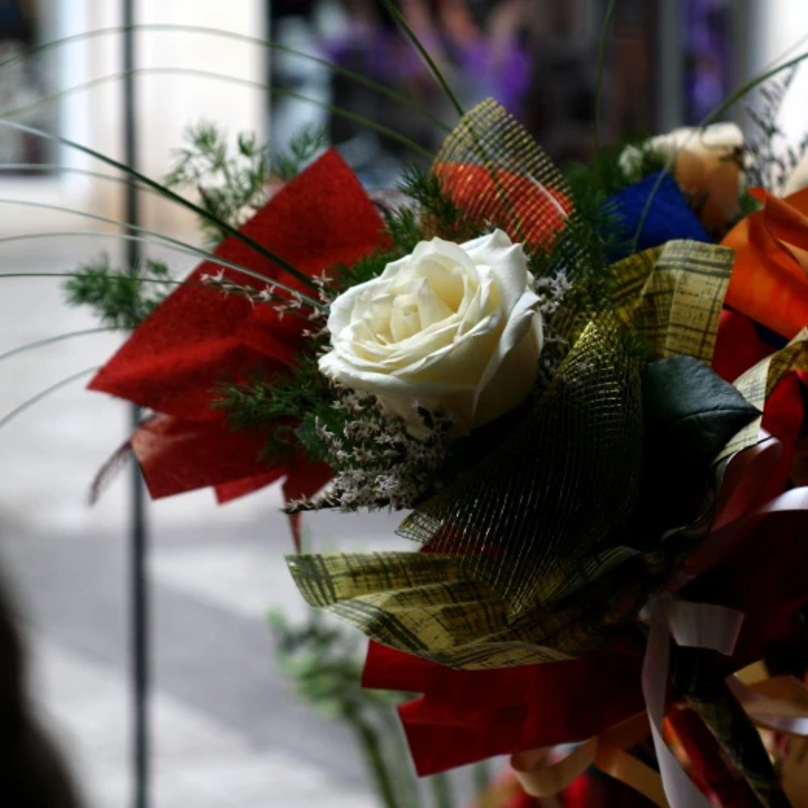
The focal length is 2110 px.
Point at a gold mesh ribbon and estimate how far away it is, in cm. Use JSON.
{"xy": [462, 587], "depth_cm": 71.1}
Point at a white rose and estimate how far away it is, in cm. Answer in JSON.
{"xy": [441, 333], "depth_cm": 67.2}
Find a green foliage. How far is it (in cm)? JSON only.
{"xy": [683, 440], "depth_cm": 69.1}
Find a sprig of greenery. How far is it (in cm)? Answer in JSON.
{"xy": [236, 171], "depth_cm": 83.3}
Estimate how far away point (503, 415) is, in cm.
69.7
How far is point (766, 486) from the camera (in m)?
0.72
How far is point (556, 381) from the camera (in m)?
0.69
